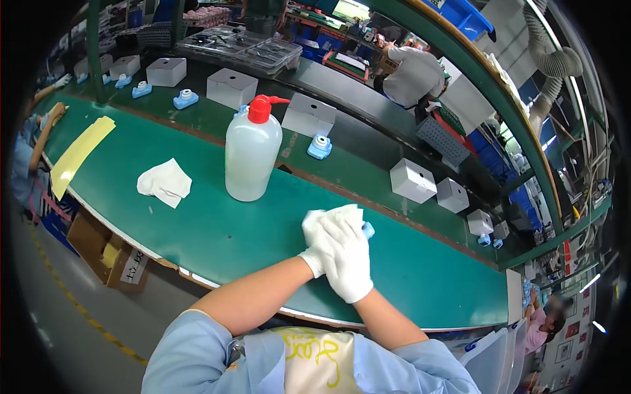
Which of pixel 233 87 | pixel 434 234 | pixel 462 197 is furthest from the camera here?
pixel 462 197

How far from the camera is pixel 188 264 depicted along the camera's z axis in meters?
0.32

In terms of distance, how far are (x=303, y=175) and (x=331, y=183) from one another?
0.08m

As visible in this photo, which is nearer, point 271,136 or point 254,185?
point 271,136

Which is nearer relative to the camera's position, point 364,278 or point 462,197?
point 364,278

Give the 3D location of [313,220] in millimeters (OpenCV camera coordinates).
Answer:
(-10, 26, 367)

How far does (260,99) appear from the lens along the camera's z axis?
0.25 m

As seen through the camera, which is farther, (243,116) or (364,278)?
(364,278)

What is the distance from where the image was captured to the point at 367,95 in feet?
3.13

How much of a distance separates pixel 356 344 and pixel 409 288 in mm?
304

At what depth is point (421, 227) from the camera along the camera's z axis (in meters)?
0.60

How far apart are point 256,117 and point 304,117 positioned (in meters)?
0.31

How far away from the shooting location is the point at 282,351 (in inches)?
7.72

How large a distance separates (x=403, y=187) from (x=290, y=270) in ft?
1.48

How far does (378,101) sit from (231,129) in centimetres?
91.4

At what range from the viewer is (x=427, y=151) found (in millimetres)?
841

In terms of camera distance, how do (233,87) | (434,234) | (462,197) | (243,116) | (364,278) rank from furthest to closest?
(462,197)
(434,234)
(233,87)
(364,278)
(243,116)

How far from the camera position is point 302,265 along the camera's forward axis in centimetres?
34.3

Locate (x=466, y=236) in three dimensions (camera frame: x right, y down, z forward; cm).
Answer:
(67.3, 13.5, 73.5)

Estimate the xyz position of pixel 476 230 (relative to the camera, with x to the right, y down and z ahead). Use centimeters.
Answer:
(78.0, 11.8, 77.6)

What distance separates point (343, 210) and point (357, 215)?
0.087ft

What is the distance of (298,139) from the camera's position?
0.58 metres

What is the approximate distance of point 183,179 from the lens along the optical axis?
370mm
